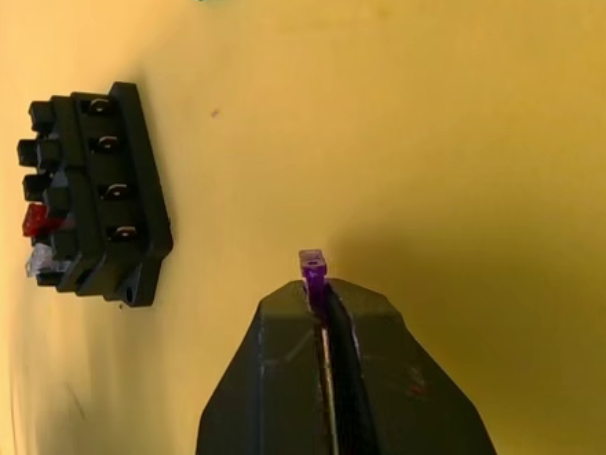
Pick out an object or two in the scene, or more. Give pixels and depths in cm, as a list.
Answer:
- fuse box [95,197]: 17.2 cm

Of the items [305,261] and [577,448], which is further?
[305,261]

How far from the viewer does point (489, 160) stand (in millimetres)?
89

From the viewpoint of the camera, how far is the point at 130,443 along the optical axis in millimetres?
209

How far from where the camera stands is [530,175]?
84 millimetres

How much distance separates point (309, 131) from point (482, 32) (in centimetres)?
4.3

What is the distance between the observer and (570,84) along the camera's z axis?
8.0cm

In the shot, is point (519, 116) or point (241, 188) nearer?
point (519, 116)

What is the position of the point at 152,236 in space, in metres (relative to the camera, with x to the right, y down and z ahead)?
(-0.049, 0.003, 0.174)

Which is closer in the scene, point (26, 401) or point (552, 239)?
point (552, 239)

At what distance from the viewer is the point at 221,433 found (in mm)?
61

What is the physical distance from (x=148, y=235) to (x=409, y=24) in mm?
110

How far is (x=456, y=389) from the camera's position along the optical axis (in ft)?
0.223

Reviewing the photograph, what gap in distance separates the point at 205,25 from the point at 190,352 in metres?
0.098

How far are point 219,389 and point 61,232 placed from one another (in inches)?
4.75

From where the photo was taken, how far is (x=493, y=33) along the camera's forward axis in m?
0.088

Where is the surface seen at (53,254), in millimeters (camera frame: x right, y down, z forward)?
(-80, 9, 168)

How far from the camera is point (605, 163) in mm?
76
